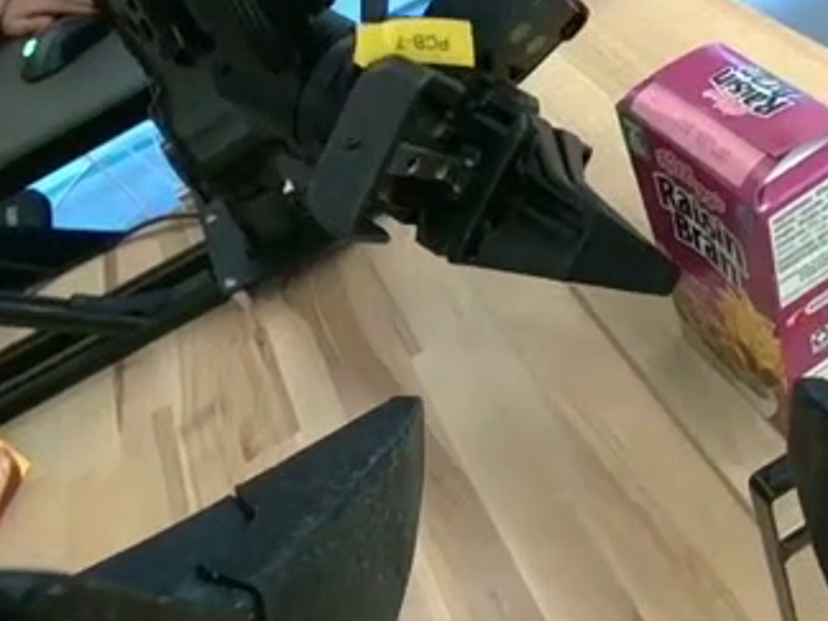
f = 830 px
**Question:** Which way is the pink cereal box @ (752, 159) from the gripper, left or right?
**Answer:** right

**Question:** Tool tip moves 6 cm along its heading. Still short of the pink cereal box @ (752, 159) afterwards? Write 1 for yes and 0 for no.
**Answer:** 1

